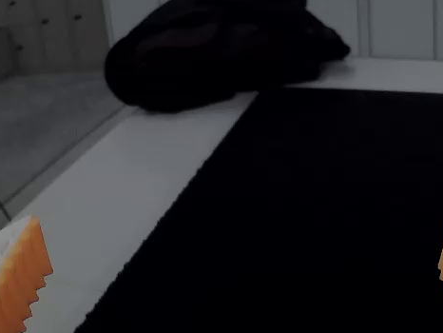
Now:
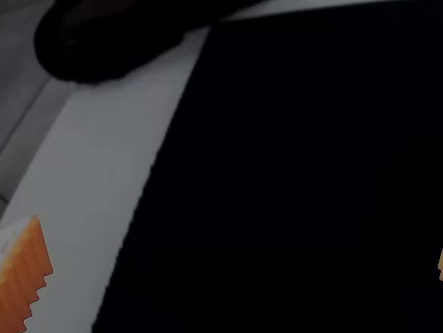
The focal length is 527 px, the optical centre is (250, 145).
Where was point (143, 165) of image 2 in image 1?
[187, 170]
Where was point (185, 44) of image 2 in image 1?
[236, 99]
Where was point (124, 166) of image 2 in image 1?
[170, 169]
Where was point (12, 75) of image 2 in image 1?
[41, 129]
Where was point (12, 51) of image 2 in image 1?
[45, 108]
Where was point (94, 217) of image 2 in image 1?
[137, 197]
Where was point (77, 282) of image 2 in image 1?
[112, 237]
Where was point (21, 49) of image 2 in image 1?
[53, 109]
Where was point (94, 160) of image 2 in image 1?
[143, 161]
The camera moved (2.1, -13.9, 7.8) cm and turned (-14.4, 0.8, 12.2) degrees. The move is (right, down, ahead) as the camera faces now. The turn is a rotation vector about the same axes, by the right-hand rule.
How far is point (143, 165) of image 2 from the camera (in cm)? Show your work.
Match in image 1: (187, 170)
Lens distortion: small
Corrected for the turn = (187, 170) rotated by (14.4, -0.8, -12.2) degrees = (171, 51)
Shift in y = 51 - 165 = -114 px
Pixels from centre = 51 - 145 = -94 px
Depth = (focal length * move down - pixels from centre * move ahead) / shift = (527 * (-13.9) - (-94) * 7.8) / (-114) = (-7325.3 - (-733.2)) / (-114) = -6592.1 / (-114) = 57.8 cm
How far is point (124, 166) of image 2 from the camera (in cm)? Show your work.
Match in image 1: (170, 169)
Lens distortion: small
Corrected for the turn = (170, 169) rotated by (14.4, -0.8, -12.2) degrees = (154, 54)
Shift in y = 54 - 166 = -112 px
Pixels from centre = 54 - 145 = -91 px
Depth = (focal length * move down - pixels from centre * move ahead) / shift = (527 * (-13.9) - (-91) * 7.8) / (-112) = (-7325.3 - (-709.8)) / (-112) = -6615.5 / (-112) = 59.1 cm
